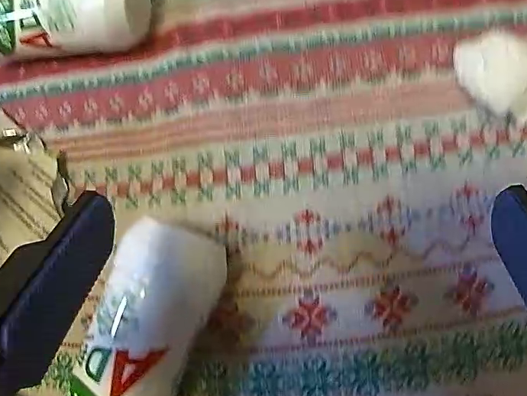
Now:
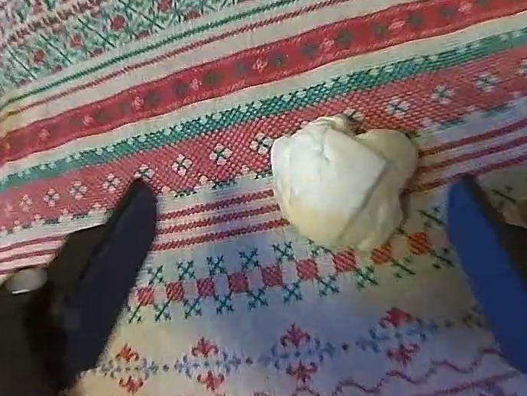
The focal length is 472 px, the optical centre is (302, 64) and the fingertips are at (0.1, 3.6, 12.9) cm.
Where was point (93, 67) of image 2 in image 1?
out of view
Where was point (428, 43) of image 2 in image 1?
out of view
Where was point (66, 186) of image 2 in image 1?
[253, 69]
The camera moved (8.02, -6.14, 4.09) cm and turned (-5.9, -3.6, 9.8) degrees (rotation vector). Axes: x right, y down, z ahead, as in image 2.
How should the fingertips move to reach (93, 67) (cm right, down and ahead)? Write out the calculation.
Match in image 1: out of view, so can't triangulate
Depth by eye ≈ 17.7 cm
Right of the camera ≈ -8.4 cm
Down from the camera ≈ 0.1 cm
From the fingertips = (right, down, depth) - fingertips = (-8.4, 0.1, 17.7) - (0.1, 3.6, 12.9) = (-8.5, -3.5, 4.8) cm
Between the fingers? no
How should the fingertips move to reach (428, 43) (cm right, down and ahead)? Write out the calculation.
Match in image 1: out of view, so can't triangulate
Depth by eye ≈ 14.7 cm
Right of the camera = (x - centre x) * depth / focal length = (428 - 302) * 14.7 / 472 = 3.9 cm
Down from the camera = (y - centre y) * depth / focal length = (43 - 64) * 14.7 / 472 = -0.7 cm
From the fingertips = (right, down, depth) - fingertips = (3.9, -0.7, 14.7) - (0.1, 3.6, 12.9) = (3.8, -4.3, 1.8) cm
Between the fingers? no
